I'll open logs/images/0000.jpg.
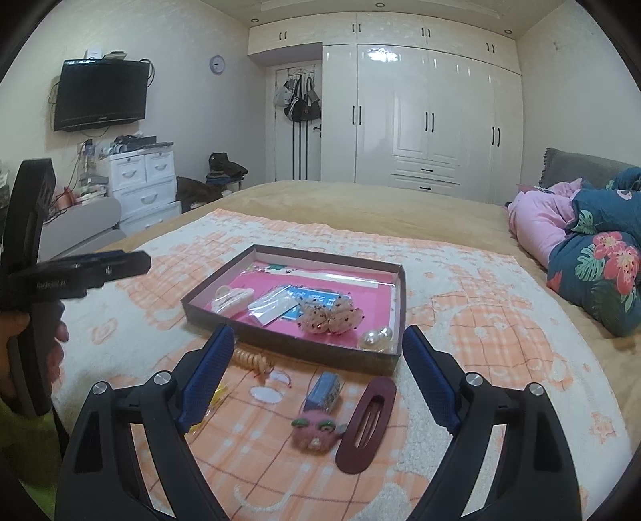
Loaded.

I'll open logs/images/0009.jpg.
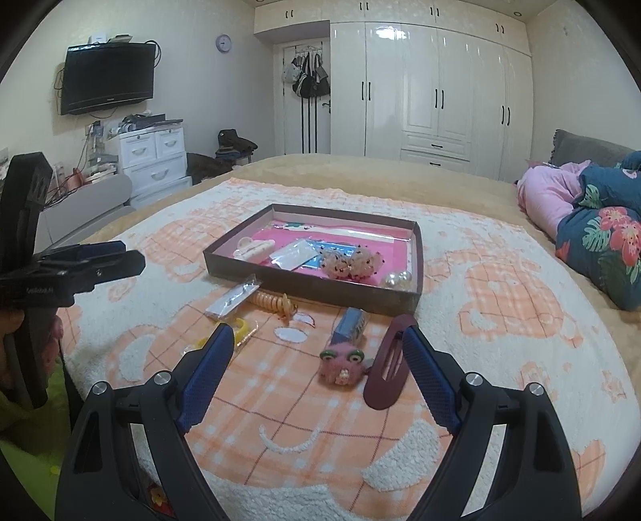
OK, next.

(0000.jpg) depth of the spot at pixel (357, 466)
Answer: Approximately 0.151 meters.
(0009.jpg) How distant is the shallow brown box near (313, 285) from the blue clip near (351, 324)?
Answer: Close to 0.082 meters.
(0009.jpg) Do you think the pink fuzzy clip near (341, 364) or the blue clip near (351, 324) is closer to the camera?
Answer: the pink fuzzy clip
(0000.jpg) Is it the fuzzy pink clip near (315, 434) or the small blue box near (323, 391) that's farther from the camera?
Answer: I think the small blue box.
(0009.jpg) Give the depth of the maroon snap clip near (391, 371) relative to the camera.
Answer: Somewhere near 0.191 meters.
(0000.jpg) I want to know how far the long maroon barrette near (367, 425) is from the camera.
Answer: The camera is 0.181 meters from the long maroon barrette near (367, 425).
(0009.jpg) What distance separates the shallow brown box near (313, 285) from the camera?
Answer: Its depth is about 0.291 meters.
